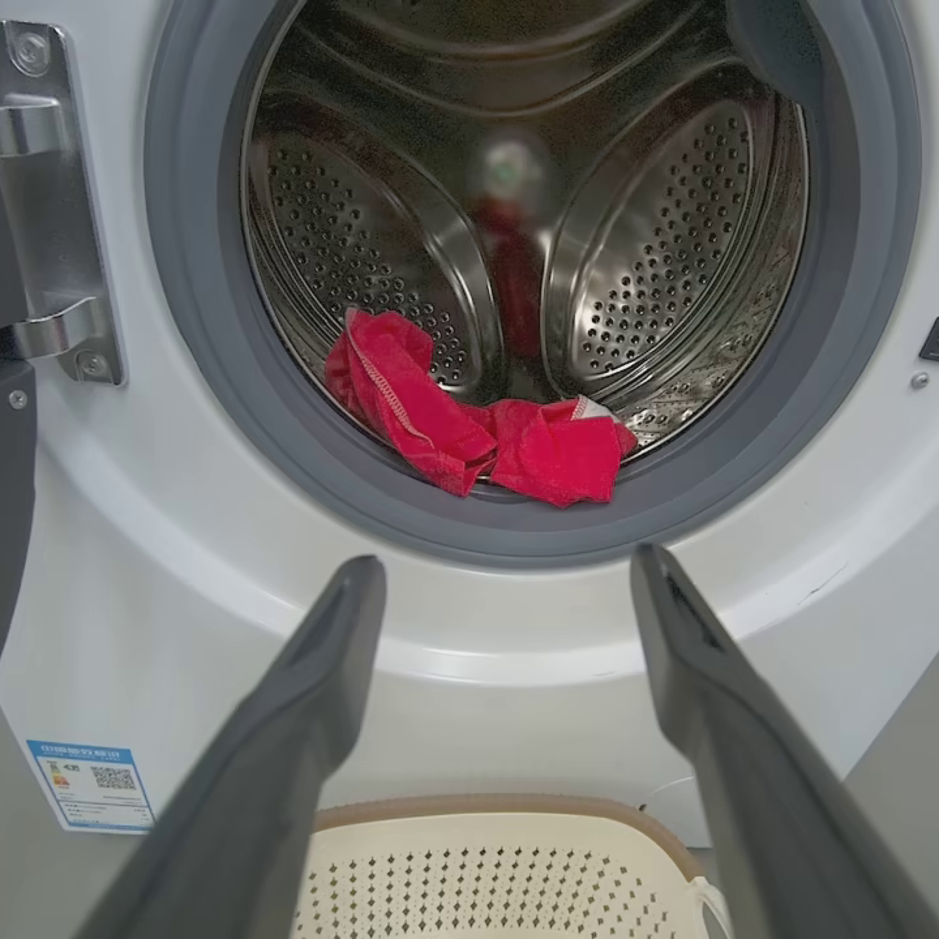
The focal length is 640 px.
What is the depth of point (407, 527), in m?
0.348
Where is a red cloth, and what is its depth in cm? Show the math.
Location: (547, 447)
Opposite edges: (328, 360), (612, 487)
Apparent size = sqrt((612 - 328)^2 + (487 - 360)^2) = 311 px
Real size: about 18.7 cm
Depth = focal length * real size / apparent size = 640 * 18.7 / 311 = 38.5 cm
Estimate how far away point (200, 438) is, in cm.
31.0
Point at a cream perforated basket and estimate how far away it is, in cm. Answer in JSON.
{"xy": [454, 865], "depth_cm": 42.3}
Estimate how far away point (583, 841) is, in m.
0.421
